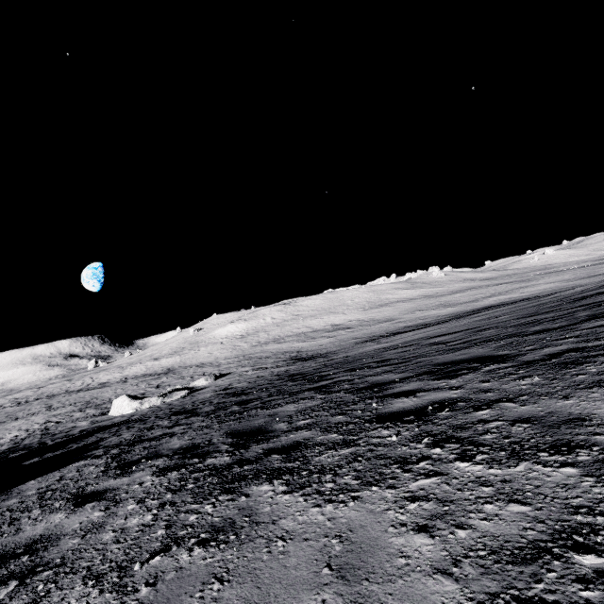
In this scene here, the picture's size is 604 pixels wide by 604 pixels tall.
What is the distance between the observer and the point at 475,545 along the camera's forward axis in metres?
1.36

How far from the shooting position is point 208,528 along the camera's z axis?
209cm

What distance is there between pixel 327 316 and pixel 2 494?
58.1 meters

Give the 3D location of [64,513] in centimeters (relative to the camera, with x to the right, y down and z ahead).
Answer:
(-250, 223, 318)

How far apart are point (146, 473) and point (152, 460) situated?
2.25ft

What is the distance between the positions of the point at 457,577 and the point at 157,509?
247 cm

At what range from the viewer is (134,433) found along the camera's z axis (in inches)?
324

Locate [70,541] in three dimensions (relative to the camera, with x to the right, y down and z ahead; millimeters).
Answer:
(-1897, 1959, 2473)

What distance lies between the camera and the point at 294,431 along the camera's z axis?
12.9 ft

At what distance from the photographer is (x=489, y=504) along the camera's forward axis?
5.22ft

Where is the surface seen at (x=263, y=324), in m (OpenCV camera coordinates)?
(-8.76, 5.09, 69.25)

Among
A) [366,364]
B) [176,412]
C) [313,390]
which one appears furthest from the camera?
[176,412]

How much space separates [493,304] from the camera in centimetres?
3428

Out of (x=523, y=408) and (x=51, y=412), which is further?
(x=51, y=412)

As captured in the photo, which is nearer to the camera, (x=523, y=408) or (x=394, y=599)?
(x=394, y=599)

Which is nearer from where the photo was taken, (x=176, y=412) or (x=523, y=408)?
(x=523, y=408)

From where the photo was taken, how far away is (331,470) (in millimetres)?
2482

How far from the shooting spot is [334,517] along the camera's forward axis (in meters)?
1.83

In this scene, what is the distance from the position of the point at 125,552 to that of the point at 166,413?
10714 mm

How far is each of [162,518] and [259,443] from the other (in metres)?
1.55

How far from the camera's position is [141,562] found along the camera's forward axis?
1842mm

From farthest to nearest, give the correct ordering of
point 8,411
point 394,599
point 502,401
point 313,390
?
point 8,411 → point 313,390 → point 502,401 → point 394,599

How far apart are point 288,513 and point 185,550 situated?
0.67 m
